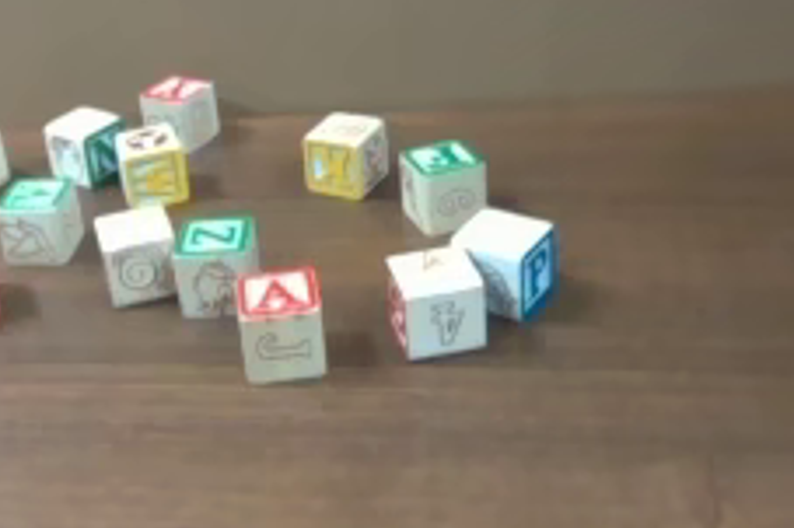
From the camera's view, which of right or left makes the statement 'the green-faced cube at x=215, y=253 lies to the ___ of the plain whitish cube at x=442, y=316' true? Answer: left
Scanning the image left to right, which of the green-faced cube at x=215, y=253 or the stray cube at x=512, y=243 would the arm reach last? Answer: the stray cube
